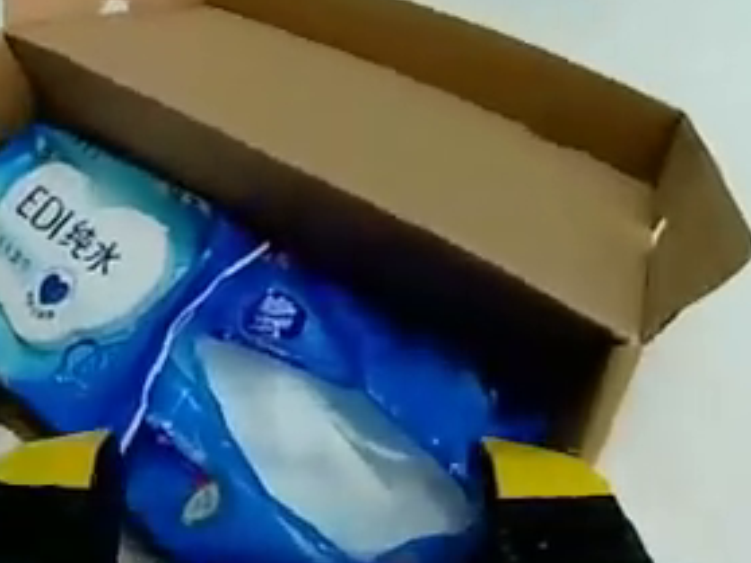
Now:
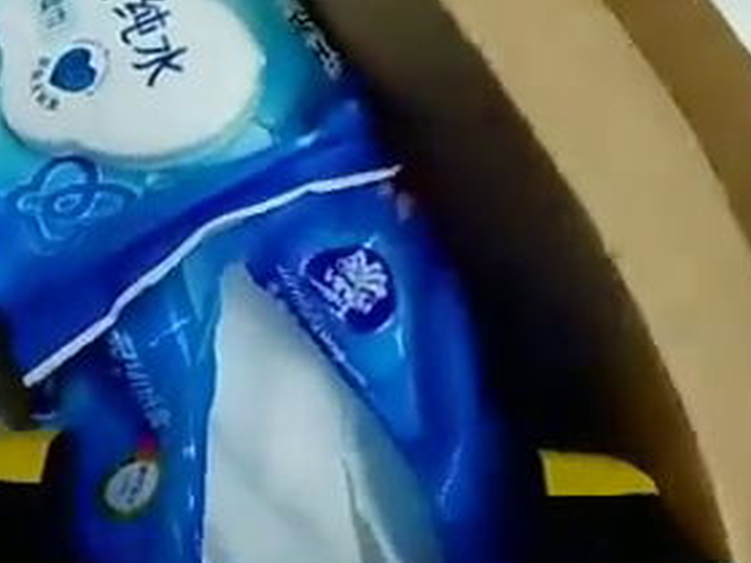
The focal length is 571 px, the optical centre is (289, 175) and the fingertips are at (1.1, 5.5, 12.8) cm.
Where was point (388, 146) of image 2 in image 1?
[257, 233]
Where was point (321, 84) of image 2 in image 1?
[203, 222]
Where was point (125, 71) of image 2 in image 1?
[85, 275]
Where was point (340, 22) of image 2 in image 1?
[197, 180]
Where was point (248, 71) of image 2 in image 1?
[160, 238]
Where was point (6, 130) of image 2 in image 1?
[25, 347]
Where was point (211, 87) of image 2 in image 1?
[142, 258]
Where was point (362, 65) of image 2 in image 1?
[221, 198]
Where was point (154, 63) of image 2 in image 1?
[100, 261]
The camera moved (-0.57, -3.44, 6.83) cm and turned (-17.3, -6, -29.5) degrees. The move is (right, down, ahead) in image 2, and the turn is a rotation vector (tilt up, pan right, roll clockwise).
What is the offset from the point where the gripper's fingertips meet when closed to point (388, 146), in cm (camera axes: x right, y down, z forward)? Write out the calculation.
In image 1: (257, 233)
Lens distortion: small
With the camera's turn undone = (257, 233) rotated by (17.3, 6, 29.5) degrees = (334, 58)
Disparity in y = 58 - 146 = -88 px
Pixels from centre = 58 - 175 = -117 px
Depth = (focal length * move down - pixels from centre * move ahead) / disparity = (571 * (-3.44) - (-117) * 6.83) / (-88) = (-1964.24 - (-799.11)) / (-88) = -1165.13 / (-88) = 13.2 cm
Right of the camera = (x - centre x) * depth / focal length = (388 - 289) * 13.2 / 571 = 2.3 cm
Down from the camera = (y - centre y) * depth / focal length = (146 - 175) * 13.2 / 571 = -0.7 cm
Offset = (right, down, depth) - fingertips = (2.3, -0.7, 13.2) - (1.1, 5.5, 12.8) = (1.2, -6.2, 0.4) cm
Is that point where the fingertips would close? no
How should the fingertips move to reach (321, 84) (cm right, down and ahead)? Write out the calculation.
In image 1: (203, 222)
Lens distortion: small
With the camera's turn undone = (203, 222) rotated by (17.3, 6, 29.5) degrees = (292, 21)
Disparity in y = 21 - 84 = -63 px
Pixels from centre = 21 - 175 = -154 px
Depth = (focal length * move down - pixels from centre * move ahead) / disparity = (571 * (-3.44) - (-154) * 6.83) / (-63) = (-1964.24 - (-1051.82)) / (-63) = -912.42 / (-63) = 14.5 cm
Right of the camera = (x - centre x) * depth / focal length = (321 - 289) * 14.5 / 571 = 0.8 cm
Down from the camera = (y - centre y) * depth / focal length = (84 - 175) * 14.5 / 571 = -2.3 cm
Offset = (right, down, depth) - fingertips = (0.8, -2.3, 14.5) - (1.1, 5.5, 12.8) = (-0.3, -7.8, 1.7) cm
Is that point where the fingertips would close? no
